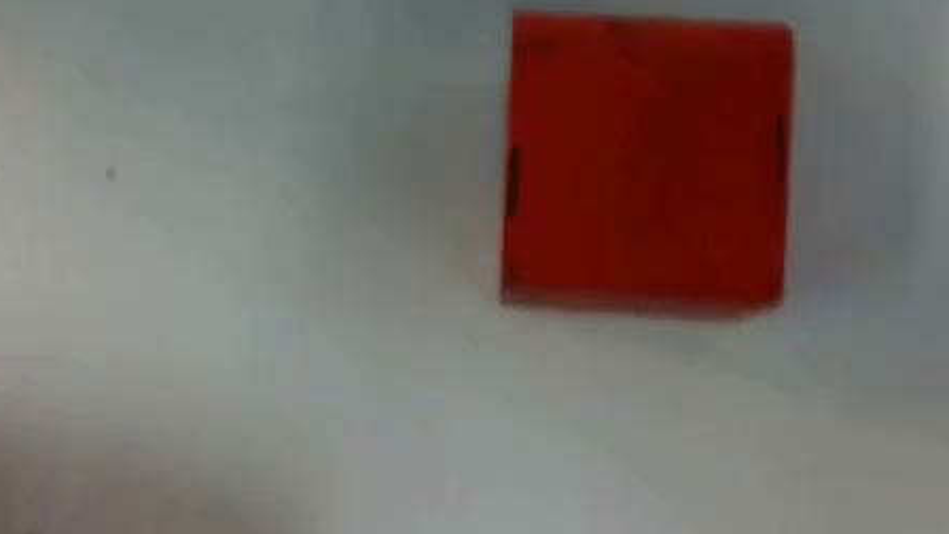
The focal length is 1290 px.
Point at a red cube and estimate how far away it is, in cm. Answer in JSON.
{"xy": [649, 123], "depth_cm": 22.9}
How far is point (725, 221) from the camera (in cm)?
22.7
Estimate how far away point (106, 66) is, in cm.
28.3
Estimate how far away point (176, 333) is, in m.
0.279
